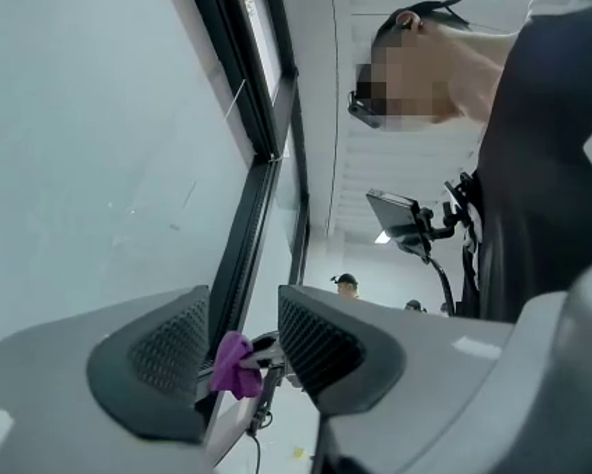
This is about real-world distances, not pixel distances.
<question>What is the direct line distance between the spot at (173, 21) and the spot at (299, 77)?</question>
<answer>1.455 meters</answer>
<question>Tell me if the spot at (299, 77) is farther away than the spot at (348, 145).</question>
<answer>Nope</answer>
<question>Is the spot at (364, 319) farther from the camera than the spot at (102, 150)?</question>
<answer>Nope</answer>
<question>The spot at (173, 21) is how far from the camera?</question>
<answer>0.232 meters</answer>
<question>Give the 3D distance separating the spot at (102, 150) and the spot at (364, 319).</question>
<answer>0.353 meters</answer>
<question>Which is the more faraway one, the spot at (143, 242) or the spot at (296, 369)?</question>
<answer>The spot at (143, 242)</answer>
